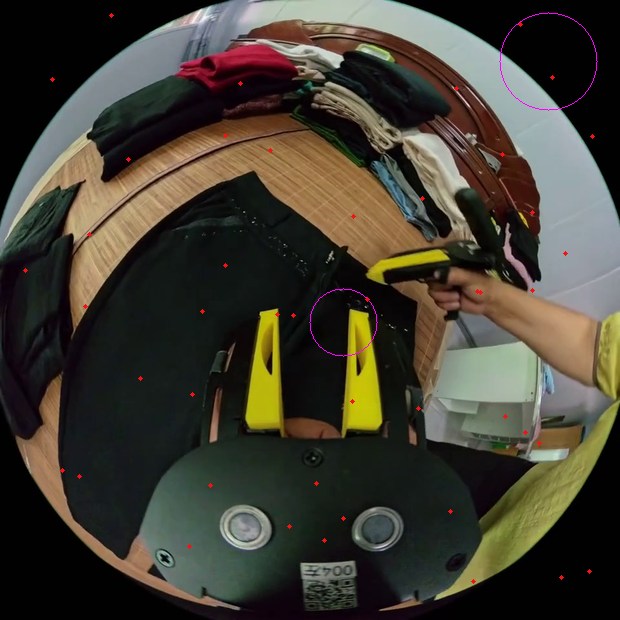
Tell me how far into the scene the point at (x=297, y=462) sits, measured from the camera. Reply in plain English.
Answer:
Its depth is about 46 mm.
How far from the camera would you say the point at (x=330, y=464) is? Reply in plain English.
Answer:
I'd estimate 45 mm.
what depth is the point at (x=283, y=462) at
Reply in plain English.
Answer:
45 mm from the camera.
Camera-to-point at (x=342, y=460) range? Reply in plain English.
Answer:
The depth is 46 mm.
